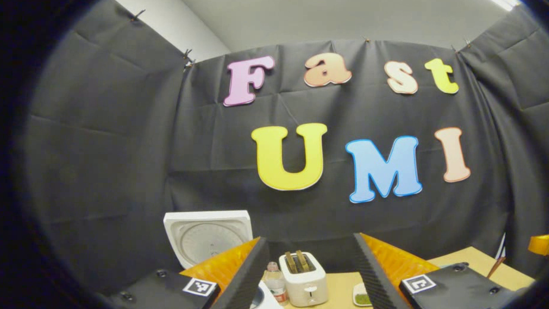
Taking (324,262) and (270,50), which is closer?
(324,262)

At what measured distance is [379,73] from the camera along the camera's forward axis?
2.762ft

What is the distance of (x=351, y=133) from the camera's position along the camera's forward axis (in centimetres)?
83.0

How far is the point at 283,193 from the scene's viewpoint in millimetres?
865

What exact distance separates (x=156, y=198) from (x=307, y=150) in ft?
2.808

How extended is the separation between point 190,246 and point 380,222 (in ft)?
2.597

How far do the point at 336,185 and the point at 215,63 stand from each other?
45.54 inches

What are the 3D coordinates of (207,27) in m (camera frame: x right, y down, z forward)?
(-1.060, -1.986, 1.992)

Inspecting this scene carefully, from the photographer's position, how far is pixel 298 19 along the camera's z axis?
6.107ft

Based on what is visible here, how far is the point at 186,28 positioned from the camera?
5.387ft

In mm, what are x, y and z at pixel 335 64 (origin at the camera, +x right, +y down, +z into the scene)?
(318, -573, 911)

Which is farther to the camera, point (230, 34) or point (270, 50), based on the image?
point (230, 34)

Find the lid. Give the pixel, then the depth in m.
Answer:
[206,236], 0.498 m

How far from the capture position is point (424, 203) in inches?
26.15

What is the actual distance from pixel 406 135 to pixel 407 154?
0.108 metres

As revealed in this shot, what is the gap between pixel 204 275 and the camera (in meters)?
0.086

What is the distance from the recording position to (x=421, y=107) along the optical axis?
2.441 ft

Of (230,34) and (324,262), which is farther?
(230,34)
